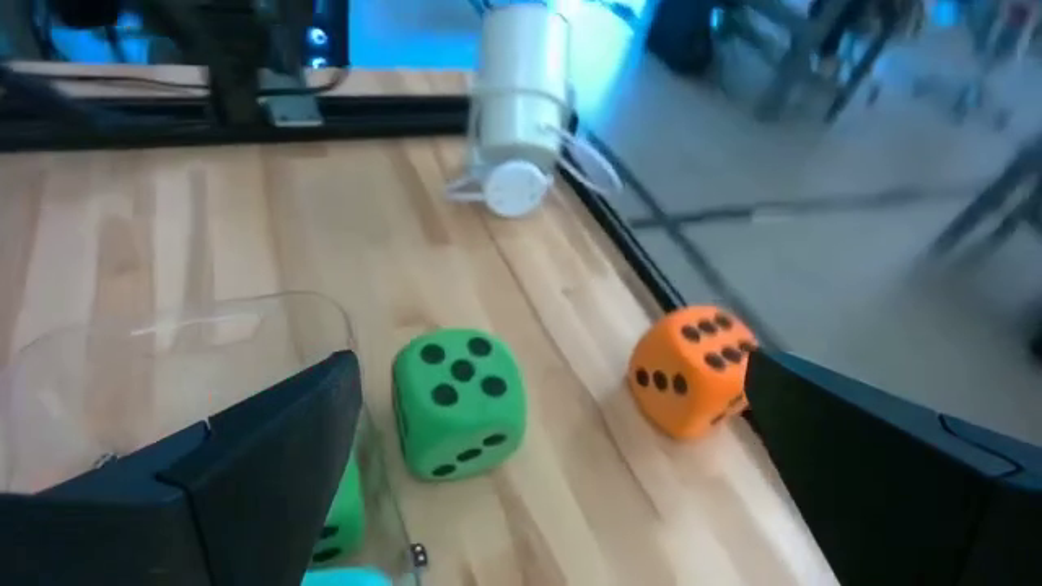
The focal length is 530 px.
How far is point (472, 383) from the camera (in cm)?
34.3
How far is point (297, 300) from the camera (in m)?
0.46
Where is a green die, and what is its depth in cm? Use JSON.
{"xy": [461, 407], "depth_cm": 32.9}
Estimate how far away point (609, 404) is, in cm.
45.3
